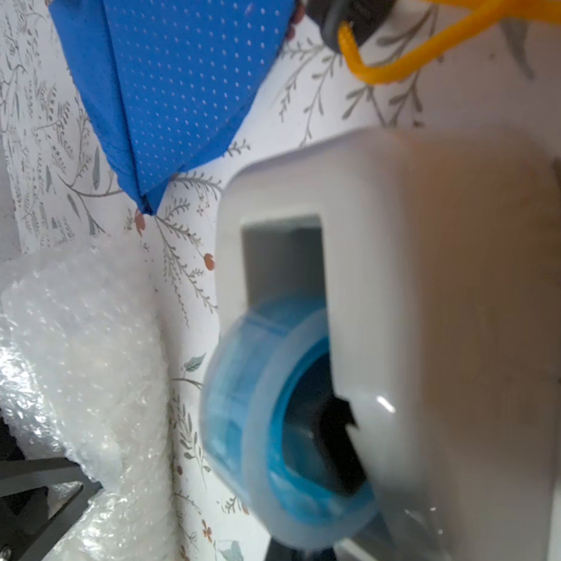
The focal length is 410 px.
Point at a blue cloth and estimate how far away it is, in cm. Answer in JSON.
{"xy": [169, 28], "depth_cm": 13.6}
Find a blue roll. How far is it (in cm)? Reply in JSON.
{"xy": [266, 382], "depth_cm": 6.7}
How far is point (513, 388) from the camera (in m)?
0.074
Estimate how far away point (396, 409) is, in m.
0.060
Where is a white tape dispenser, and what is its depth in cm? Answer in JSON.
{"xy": [380, 410], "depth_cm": 6.2}
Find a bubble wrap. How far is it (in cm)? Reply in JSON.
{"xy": [60, 322], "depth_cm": 17.5}
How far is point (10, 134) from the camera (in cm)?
49.4
